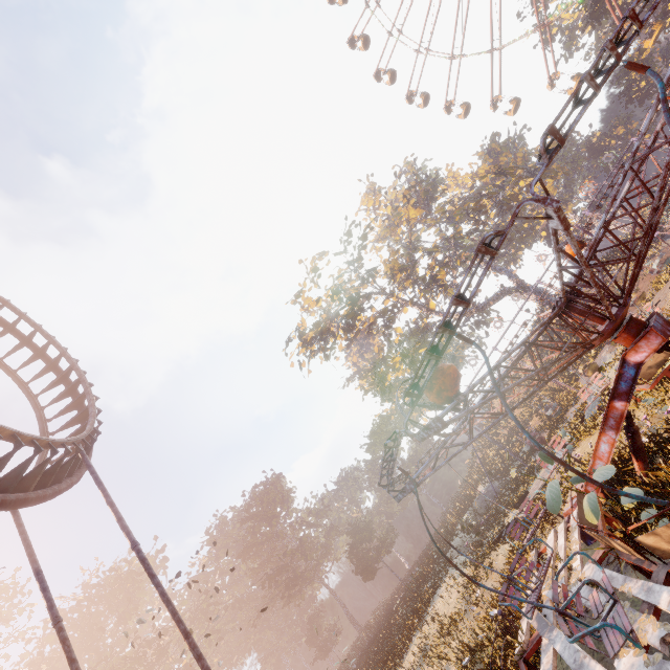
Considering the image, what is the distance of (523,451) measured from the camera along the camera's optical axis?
26875 mm

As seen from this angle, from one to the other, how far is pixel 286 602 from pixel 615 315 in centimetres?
6331

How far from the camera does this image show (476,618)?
1129 cm

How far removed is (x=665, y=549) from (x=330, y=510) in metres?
59.1

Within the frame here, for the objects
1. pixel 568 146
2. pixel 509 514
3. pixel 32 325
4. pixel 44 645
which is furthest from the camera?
pixel 568 146

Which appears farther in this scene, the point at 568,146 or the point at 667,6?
the point at 568,146

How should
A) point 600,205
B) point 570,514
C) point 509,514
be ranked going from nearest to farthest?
point 570,514 < point 600,205 < point 509,514

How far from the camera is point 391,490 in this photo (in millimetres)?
5672

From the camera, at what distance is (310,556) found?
4762 centimetres

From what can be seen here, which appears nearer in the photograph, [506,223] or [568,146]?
[506,223]

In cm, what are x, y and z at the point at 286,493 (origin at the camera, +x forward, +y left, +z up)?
(5797, 842, -2744)

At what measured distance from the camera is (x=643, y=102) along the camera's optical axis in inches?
1658

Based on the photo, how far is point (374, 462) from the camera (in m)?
59.9

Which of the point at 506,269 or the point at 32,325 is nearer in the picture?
the point at 32,325

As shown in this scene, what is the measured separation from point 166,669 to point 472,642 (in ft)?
191

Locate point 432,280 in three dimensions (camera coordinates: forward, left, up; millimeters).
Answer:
(33531, -9797, 5501)

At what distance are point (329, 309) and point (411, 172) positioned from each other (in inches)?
979

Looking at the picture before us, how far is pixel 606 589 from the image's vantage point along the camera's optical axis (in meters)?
3.63

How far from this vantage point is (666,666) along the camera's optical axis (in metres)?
3.34

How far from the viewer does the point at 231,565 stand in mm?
65938

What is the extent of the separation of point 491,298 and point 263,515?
47.3 meters

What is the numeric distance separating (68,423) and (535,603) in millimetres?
16749

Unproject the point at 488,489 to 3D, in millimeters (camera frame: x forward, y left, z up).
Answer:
(28078, -12855, -12942)
